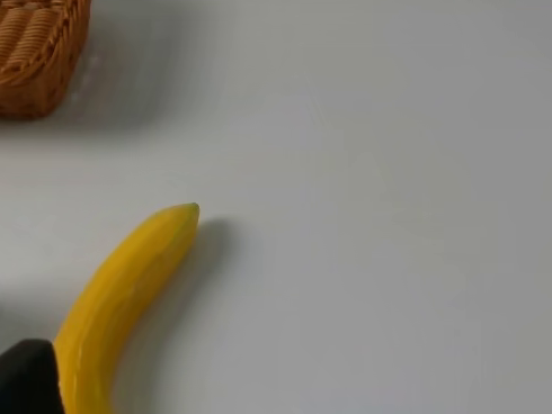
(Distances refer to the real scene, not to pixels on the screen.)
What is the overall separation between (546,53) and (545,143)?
11.2cm

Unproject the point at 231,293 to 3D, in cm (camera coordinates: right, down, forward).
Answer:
(-2.7, 5.3, 42.8)

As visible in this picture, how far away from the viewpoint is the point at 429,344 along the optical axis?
0.40m

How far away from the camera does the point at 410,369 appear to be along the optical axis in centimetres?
39.4

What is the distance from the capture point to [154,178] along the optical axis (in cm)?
49.1

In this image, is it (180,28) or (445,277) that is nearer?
(445,277)

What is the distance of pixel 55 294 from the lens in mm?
430

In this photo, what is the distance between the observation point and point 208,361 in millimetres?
400

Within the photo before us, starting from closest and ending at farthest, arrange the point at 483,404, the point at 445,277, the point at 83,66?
the point at 483,404
the point at 445,277
the point at 83,66

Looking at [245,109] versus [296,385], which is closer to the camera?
[296,385]

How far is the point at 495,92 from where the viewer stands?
54.4 cm

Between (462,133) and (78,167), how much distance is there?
0.28 metres

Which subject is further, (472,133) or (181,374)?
(472,133)

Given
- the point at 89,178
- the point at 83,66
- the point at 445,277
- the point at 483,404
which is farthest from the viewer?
the point at 83,66

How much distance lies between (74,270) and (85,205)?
0.05 metres

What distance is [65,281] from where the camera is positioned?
43.5 cm

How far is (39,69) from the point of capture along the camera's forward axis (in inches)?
19.15

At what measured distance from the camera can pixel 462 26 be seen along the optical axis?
1.971 ft

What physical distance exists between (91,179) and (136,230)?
8.1cm

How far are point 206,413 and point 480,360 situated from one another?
0.16 metres

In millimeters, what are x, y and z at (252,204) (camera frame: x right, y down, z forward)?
(-16, -2, 474)

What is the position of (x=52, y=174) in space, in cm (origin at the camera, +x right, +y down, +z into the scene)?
(-15.8, -2.3, 49.5)

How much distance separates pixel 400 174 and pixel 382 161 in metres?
0.02
